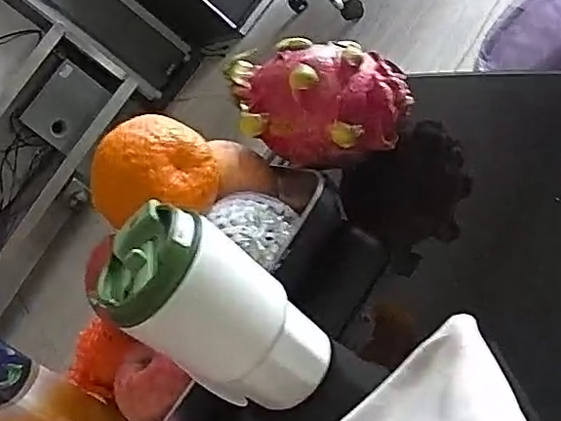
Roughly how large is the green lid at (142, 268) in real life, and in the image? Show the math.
Real span ≈ 7.8 cm
Edges: (114, 321), (175, 208)
Span in the image = sqrt((175 - 114)^2 + (321 - 208)^2) = 128 px
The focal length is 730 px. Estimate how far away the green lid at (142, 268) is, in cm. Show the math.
Distance from the camera = focal length * real span / span in the image = 730 * 7.8 / 128 = 44.5 cm
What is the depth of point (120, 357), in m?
0.597
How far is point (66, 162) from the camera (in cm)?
232.0
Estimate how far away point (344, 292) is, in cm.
51.6
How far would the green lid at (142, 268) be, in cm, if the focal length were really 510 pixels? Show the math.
Distance from the camera = focal length * real span / span in the image = 510 * 7.8 / 128 = 31.1 cm
